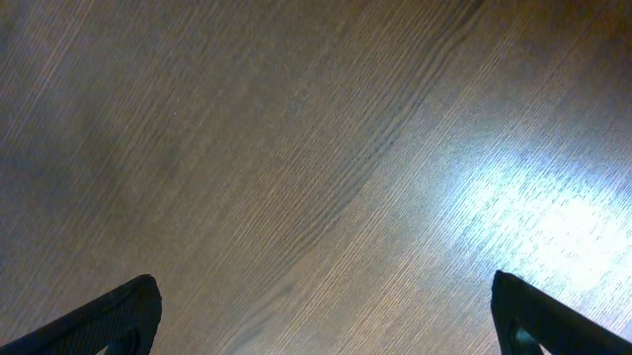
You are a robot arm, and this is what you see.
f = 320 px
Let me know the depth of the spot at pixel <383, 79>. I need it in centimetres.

around 27.7 centimetres

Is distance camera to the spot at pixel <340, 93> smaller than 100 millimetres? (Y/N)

N

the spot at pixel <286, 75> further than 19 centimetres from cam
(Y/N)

Y

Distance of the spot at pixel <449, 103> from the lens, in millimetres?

around 280 millimetres

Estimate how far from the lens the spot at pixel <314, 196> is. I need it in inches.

around 11.3 inches

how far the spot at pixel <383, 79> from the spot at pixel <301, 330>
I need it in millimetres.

around 241 millimetres

